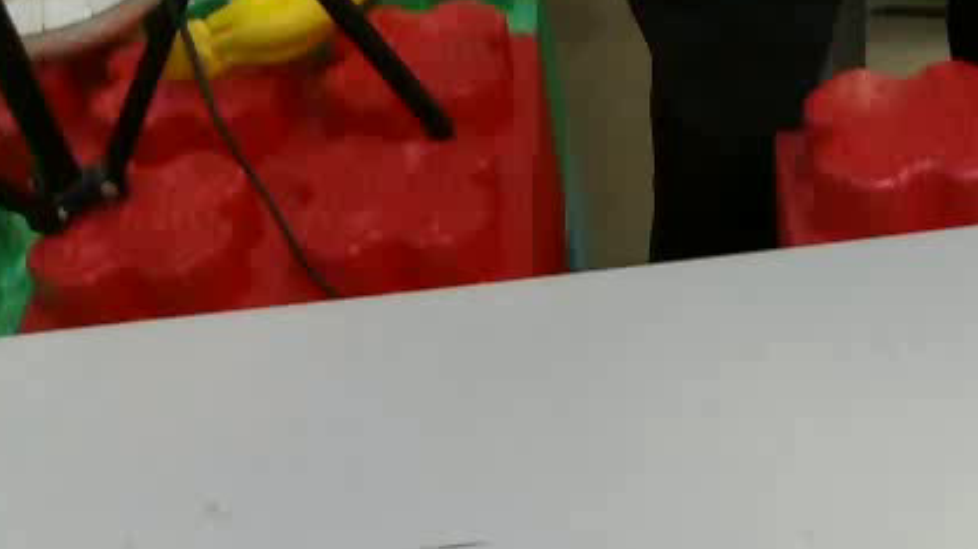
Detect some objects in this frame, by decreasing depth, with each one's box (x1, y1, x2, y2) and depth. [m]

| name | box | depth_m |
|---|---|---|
| red plastic block | [91, 42, 310, 164] | 0.918 |
| red plastic block | [324, 0, 565, 279] | 0.912 |
| red plastic block | [23, 152, 321, 331] | 0.851 |
| red plastic block | [267, 138, 500, 296] | 0.847 |

